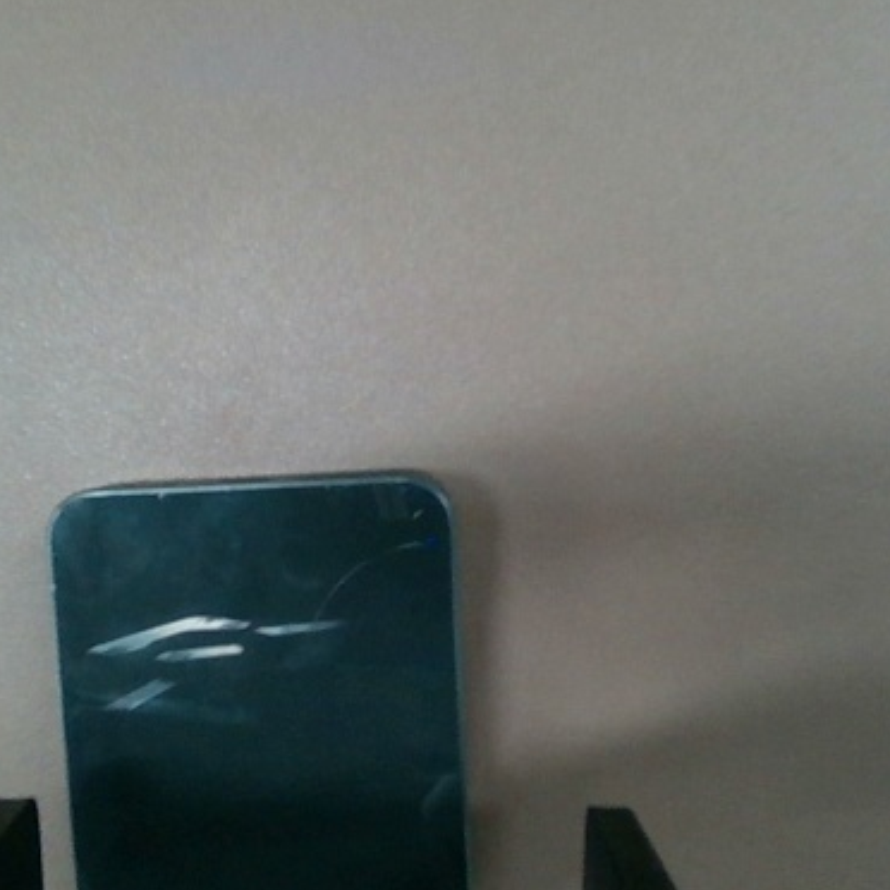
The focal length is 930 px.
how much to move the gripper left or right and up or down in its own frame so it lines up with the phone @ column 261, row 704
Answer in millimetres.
Left: 11 mm, up: 21 mm
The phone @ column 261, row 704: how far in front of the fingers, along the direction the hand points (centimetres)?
0.6 cm
